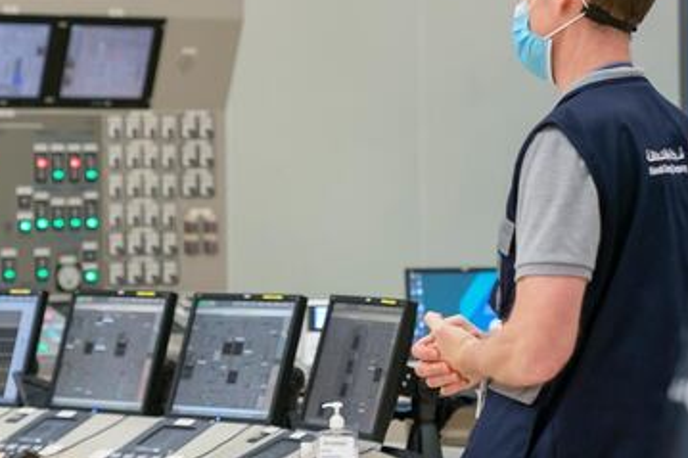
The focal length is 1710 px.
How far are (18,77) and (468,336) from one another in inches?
165

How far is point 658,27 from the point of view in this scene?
321 inches

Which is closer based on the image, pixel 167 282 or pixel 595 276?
pixel 595 276

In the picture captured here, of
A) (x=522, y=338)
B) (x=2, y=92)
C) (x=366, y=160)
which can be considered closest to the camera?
(x=522, y=338)

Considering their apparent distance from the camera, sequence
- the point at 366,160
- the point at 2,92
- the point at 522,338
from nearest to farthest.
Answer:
1. the point at 522,338
2. the point at 2,92
3. the point at 366,160

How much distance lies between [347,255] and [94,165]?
1481mm

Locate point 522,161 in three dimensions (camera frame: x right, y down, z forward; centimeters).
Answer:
(25, -10, 246)

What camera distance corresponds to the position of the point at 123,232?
660 cm

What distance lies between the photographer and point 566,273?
232cm

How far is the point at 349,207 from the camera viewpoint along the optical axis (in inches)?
300

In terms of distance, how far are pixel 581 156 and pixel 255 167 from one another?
201 inches

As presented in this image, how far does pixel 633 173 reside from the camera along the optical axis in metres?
2.39

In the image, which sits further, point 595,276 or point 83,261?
point 83,261

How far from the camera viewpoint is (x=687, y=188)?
2.45 meters

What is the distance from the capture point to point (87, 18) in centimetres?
642

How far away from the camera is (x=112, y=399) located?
468 cm

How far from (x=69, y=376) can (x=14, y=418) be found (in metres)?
0.19

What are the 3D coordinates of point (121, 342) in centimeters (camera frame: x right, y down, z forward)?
(-62, 32, 474)

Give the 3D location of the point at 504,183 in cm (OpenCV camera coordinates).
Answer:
(74, -21, 801)

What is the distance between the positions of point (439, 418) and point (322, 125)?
3.21 m

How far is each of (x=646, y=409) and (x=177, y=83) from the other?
175 inches

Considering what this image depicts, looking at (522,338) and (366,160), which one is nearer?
(522,338)

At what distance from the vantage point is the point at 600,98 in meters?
2.44
